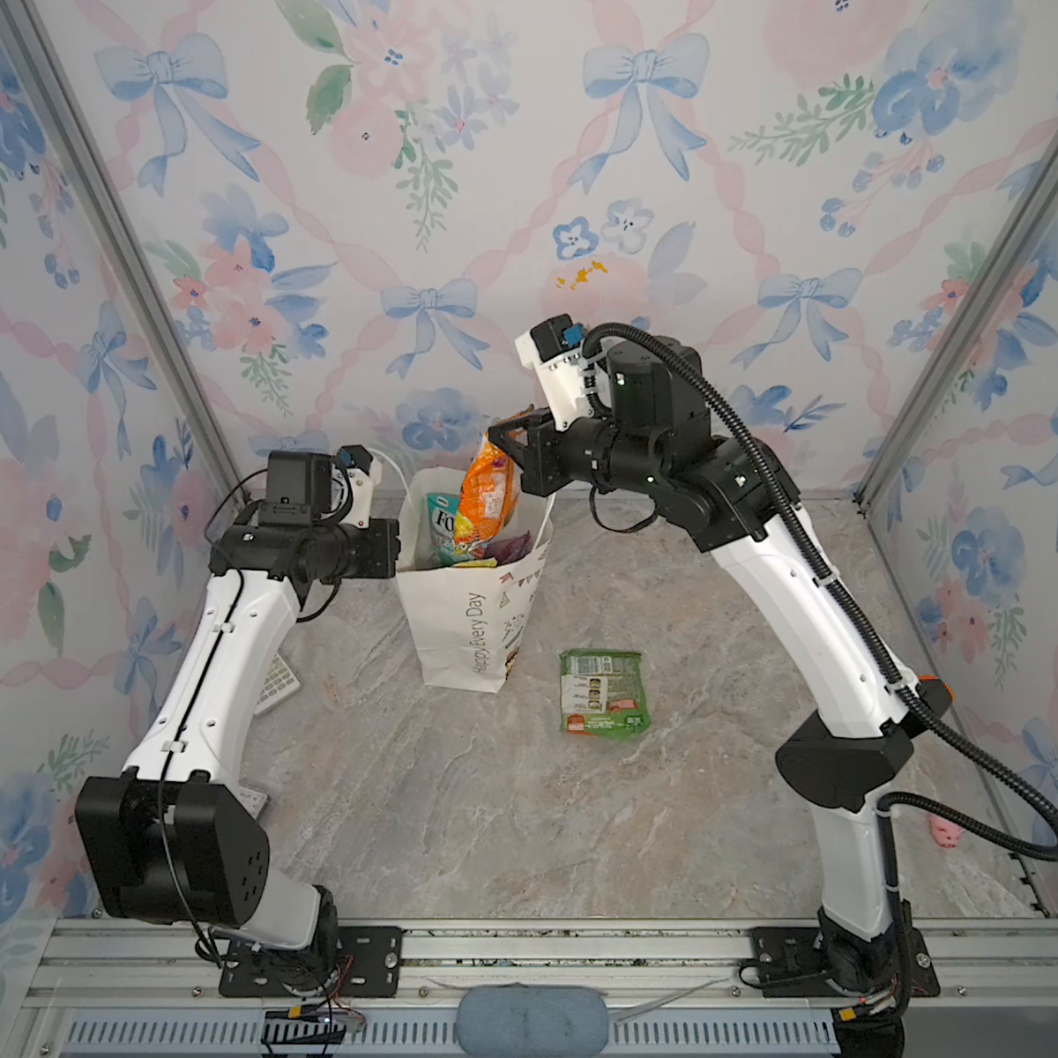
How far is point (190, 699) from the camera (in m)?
0.460
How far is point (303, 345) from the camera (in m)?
1.032
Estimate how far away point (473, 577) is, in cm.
79.1
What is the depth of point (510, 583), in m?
0.813
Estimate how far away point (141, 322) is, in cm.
95.6
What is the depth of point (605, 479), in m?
0.569
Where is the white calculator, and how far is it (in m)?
(280, 682), 0.971 m
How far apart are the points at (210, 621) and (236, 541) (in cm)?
8.4
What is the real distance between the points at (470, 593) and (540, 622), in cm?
27.0
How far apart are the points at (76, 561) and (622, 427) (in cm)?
69.4
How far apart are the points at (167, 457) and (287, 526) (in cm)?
55.7
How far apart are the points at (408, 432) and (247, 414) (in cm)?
27.5
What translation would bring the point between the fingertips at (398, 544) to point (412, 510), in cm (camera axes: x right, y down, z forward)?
1.0, -4.6, 5.1
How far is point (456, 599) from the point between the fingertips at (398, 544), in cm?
10.1
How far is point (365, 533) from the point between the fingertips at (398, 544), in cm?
10.5
